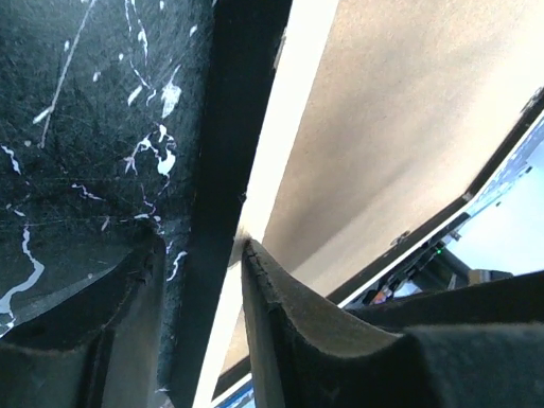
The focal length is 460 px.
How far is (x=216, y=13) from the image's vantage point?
101mm

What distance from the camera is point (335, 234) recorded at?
26.0 cm

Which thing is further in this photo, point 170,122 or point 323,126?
point 323,126

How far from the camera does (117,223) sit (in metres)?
0.127

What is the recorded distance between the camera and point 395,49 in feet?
0.512

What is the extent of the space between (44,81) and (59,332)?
0.151ft

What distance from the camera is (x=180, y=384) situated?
9.35 inches

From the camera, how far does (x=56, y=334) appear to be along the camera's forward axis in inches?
2.65

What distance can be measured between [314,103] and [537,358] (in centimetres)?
11.5

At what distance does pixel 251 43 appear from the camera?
0.322ft

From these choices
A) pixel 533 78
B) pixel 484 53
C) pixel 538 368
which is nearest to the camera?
pixel 538 368

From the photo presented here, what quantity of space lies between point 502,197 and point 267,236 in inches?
28.53

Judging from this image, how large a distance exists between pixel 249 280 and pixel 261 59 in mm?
52

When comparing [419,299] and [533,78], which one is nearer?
[419,299]

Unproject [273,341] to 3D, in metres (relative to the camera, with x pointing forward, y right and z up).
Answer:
(0.076, 0.000, -0.022)

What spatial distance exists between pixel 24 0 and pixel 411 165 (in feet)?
0.754

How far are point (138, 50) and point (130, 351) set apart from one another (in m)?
0.060

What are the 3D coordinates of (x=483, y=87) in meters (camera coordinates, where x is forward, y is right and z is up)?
(0.258, 0.111, 0.062)

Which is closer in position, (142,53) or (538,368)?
(538,368)

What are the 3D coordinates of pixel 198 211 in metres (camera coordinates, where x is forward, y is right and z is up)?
(0.147, -0.024, -0.002)

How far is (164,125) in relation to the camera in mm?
113

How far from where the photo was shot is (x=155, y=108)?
107 mm

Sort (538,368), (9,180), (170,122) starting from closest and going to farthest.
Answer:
1. (538,368)
2. (9,180)
3. (170,122)
